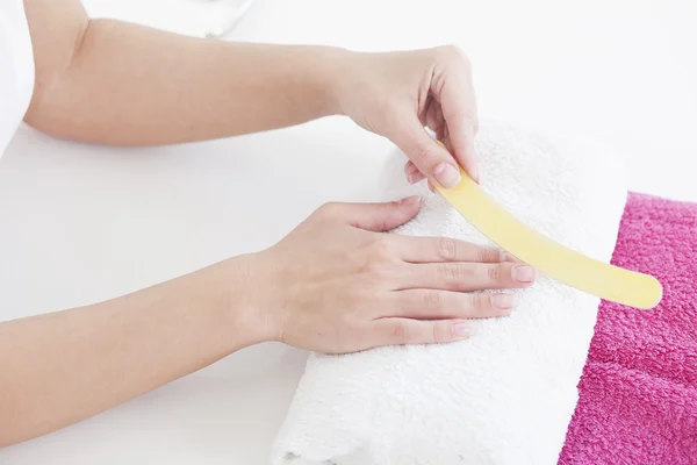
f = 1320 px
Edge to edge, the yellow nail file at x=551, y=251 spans 0.02 meters.
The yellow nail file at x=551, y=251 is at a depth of 0.80 meters.
